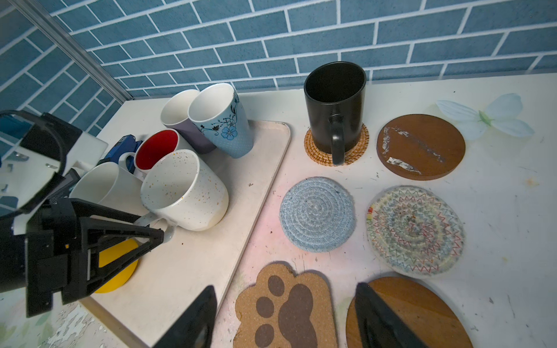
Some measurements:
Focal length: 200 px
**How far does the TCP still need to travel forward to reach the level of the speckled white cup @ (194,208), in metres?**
0.156 m

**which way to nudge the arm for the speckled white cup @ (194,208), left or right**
left

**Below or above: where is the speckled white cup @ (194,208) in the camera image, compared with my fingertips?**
above

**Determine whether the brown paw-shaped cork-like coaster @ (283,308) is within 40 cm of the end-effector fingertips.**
yes

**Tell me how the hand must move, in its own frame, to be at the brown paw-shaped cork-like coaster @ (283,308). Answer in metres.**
0.002 m right, 0.147 m down, 0.086 m forward

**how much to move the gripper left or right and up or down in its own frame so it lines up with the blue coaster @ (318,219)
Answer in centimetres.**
5.2 cm right, 8.1 cm down

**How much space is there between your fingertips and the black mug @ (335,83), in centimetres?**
29.0 cm

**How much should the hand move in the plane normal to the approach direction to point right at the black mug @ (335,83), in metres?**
0.083 m right, 0.078 m up

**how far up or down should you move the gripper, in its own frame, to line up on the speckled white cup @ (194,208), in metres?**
0.059 m down

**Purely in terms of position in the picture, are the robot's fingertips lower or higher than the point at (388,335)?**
higher

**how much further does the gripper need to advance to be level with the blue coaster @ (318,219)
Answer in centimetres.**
16.3 cm

